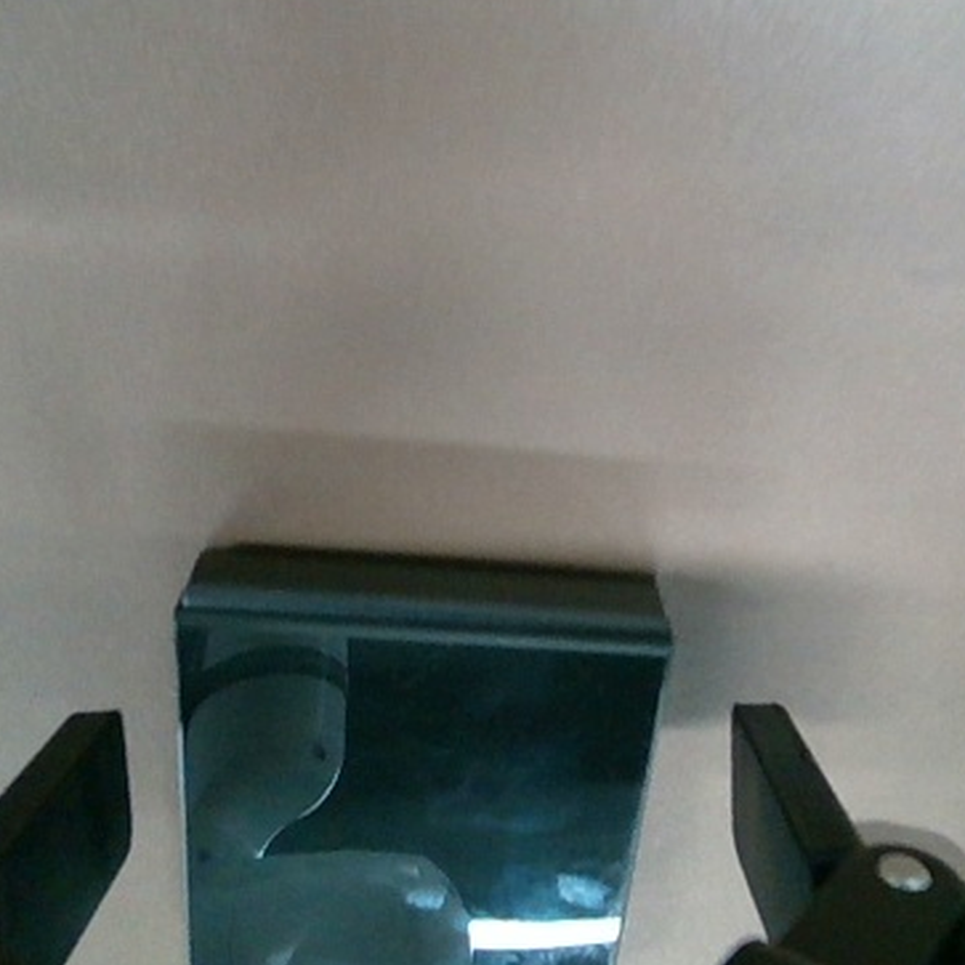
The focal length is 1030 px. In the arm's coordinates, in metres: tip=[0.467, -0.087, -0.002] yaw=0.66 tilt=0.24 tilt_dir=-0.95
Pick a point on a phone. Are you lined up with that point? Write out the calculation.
Phone: pixel (418, 777)
Going straight down, the gripper lands at: (430, 726)
Error right in the picture ≈ -0.001 m
Error up in the picture ≈ 0.004 m
Picture right, in the arm's axes = (cos(yaw), sin(yaw)) = (cos(0.66), sin(0.66)) = (0.790, 0.613)
Picture up, in the arm's axes = (-sin(yaw), cos(yaw)) = (-0.613, 0.790)
Move = error right × picture right + error up × picture up = -0.001 × (0.790, 0.613) + 0.004 × (-0.613, 0.790) = (-0.003, 0.003) m
New position = tip + move = (0.467, -0.087) + (-0.003, 0.003) = (0.464, -0.084) m
Distance to move = √((-0.003)² + 0.003²) = 0.004 m
Lined up (within 0.02 m)? 0.004 < 0.02, so yes
